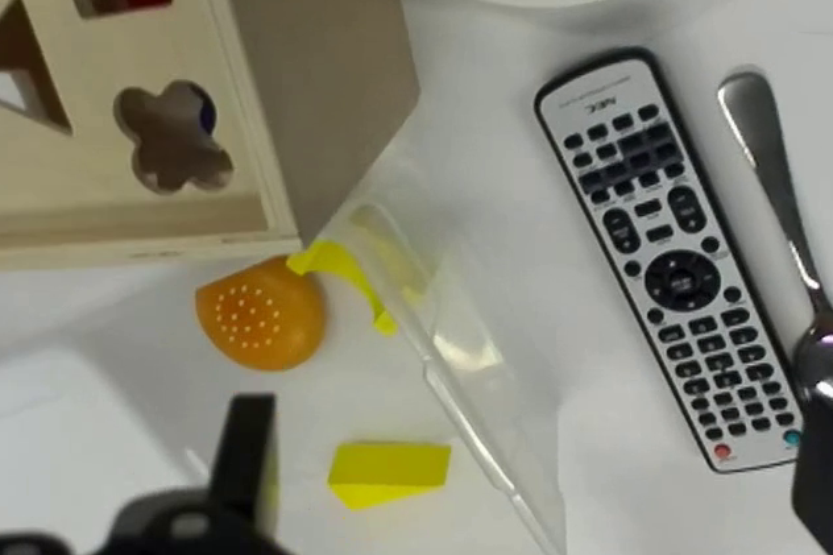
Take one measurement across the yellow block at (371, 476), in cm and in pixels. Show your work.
True size: about 6.7 cm
Edge pixels: (328, 476), (447, 476)
Apparent size = 447 - 328 = 119 px
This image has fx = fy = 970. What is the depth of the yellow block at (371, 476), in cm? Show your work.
Depth = focal length * true size / apparent size = 970 * 6.7 / 119 = 54.6 cm
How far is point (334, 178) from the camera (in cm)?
34.1
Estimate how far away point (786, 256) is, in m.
0.409
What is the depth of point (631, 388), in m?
0.473
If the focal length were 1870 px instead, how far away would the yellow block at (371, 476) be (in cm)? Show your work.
Depth = focal length * true size / apparent size = 1870 * 6.7 / 119 = 105.3 cm
